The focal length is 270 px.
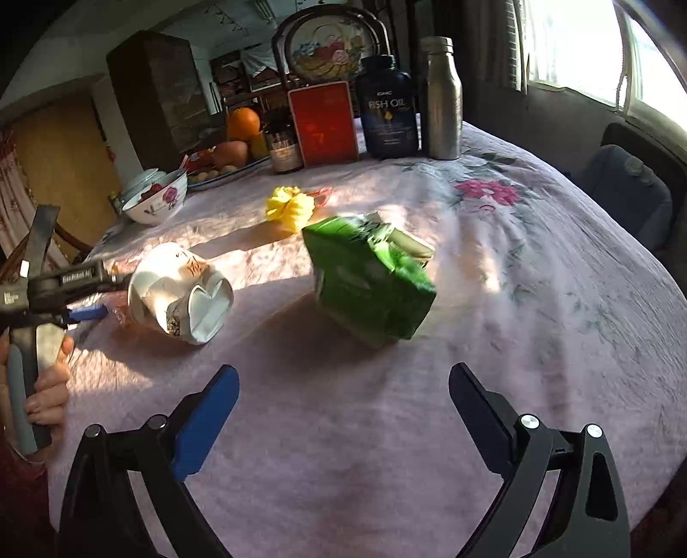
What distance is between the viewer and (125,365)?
176 mm

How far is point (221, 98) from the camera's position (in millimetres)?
3767

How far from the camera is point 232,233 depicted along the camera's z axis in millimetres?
305

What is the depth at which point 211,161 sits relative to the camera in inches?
20.75

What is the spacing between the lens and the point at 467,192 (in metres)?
0.286

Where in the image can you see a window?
(602, 56)

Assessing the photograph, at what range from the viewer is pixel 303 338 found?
17.5 centimetres

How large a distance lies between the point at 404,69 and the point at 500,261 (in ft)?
1.147

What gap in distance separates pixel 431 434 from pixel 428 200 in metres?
0.243

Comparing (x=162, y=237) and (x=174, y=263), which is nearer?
(x=174, y=263)

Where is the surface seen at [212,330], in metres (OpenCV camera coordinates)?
(-0.100, 0.038, 0.184)

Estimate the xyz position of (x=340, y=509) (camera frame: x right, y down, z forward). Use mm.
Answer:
(-2, 112, 92)

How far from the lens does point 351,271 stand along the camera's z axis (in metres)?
0.151

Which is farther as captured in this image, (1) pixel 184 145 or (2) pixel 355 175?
(1) pixel 184 145

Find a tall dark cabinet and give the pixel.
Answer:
(158, 94)

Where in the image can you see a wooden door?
(63, 171)

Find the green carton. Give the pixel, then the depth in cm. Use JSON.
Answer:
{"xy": [369, 283], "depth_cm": 14.6}

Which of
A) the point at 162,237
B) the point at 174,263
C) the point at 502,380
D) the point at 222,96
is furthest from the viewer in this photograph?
the point at 222,96

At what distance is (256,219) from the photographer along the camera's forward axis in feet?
1.042

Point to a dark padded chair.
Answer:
[623,201]

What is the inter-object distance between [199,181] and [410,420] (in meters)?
0.555

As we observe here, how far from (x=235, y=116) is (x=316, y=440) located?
57.0 centimetres
